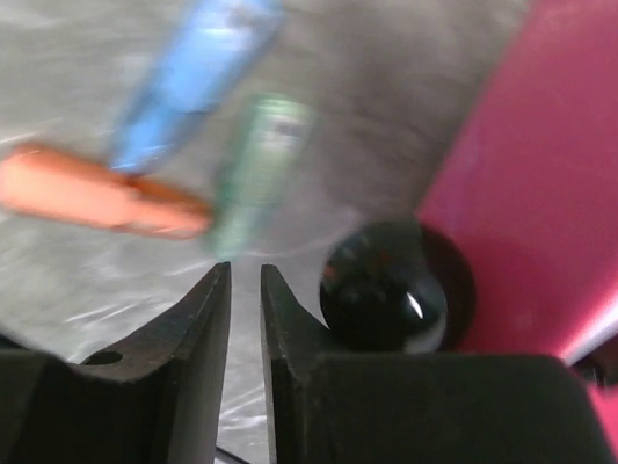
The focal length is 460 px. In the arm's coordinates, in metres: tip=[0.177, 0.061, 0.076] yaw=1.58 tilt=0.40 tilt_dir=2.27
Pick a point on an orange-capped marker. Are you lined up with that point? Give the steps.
Orange-capped marker: pixel (41, 181)
Spot straight below the gripper: (202, 172)
Gap right in the picture ≈ -0.063 m
Gap up in the picture ≈ 0.016 m
Picture right, in the arm's axes = (cos(yaw), sin(yaw)) = (cos(1.58), sin(1.58)) = (-0.009, 1.000)
Picture up, in the arm's axes = (-sin(yaw), cos(yaw)) = (-1.000, -0.009)
Move = gap right × picture right + gap up × picture up = -0.063 × (-0.009, 1.000) + 0.016 × (-1.000, -0.009) = (-0.015, -0.063) m
New position = tip + move = (0.177, 0.061) + (-0.015, -0.063) = (0.162, -0.002) m
Distance to move = √((-0.015)² + (-0.063)²) = 0.065 m
Lined up (within 0.02 m)? 0.065 ≥ 0.02, so no
